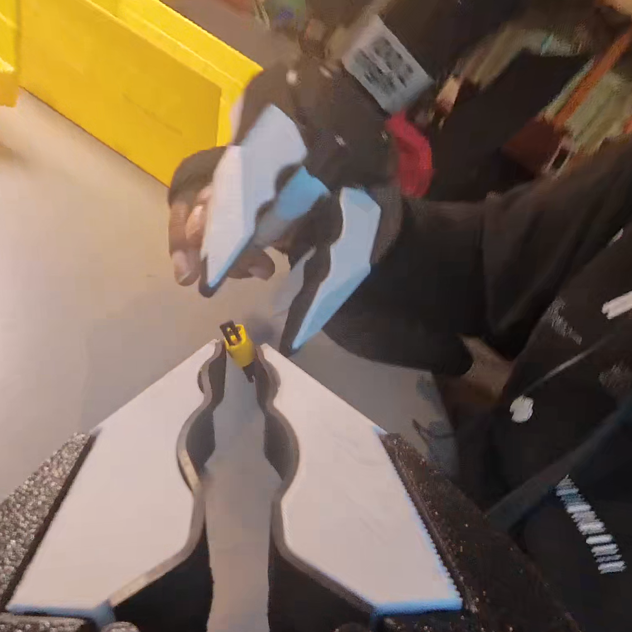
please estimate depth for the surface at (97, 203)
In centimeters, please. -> 36.2 centimeters
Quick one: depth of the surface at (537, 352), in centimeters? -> 32.4 centimeters
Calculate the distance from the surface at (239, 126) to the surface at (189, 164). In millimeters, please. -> 45 millimeters
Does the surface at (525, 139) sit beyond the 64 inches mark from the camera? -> Yes
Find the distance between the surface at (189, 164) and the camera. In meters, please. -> 0.228 meters
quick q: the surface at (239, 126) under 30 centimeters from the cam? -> Yes
